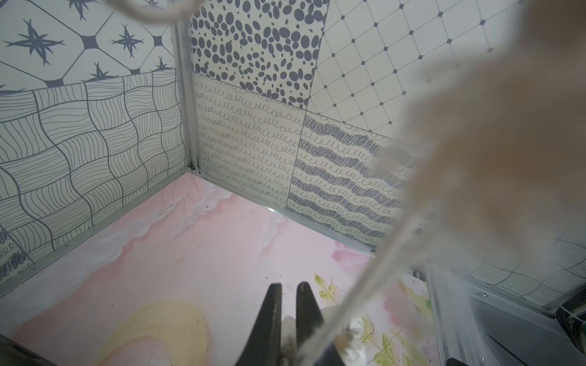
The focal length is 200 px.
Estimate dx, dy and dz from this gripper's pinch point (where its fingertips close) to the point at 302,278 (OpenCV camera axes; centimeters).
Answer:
(2.7, 15.1, 34.4)

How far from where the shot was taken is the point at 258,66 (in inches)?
18.45

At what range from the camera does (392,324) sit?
1.322 ft

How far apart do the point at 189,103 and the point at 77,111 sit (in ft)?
0.810

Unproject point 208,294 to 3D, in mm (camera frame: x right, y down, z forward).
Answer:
(-149, 202, 383)

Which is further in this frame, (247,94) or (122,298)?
(247,94)

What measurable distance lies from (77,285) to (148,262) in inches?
4.06

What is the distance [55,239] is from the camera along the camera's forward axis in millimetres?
401

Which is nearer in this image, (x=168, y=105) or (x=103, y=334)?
(x=103, y=334)

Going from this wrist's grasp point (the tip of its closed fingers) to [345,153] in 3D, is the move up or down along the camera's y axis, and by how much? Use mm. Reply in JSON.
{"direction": "up", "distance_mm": 106}

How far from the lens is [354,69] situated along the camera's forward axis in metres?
0.397

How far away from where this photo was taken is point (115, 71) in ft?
1.316

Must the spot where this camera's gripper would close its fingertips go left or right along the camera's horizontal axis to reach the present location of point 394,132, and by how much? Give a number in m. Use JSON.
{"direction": "right", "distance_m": 0.216}

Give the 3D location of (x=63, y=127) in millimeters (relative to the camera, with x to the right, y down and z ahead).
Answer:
(-389, -81, 353)

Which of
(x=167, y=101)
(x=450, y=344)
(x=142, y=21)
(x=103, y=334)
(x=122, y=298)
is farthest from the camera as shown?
(x=167, y=101)

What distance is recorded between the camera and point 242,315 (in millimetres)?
367

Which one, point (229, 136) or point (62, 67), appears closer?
point (62, 67)

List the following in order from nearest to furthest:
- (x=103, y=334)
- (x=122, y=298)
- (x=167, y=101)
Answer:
1. (x=103, y=334)
2. (x=122, y=298)
3. (x=167, y=101)

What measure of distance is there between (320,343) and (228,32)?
55.0cm

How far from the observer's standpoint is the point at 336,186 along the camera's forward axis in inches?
21.28

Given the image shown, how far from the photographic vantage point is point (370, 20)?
35.3 cm

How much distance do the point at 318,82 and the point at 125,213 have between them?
53.5 cm

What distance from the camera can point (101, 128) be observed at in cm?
41.0

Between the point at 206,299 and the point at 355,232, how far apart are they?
40.9 centimetres

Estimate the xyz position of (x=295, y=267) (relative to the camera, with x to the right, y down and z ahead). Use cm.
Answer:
(1.5, 18.6, 45.6)

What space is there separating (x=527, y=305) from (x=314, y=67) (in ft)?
2.344

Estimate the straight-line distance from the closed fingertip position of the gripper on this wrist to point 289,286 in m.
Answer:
0.363
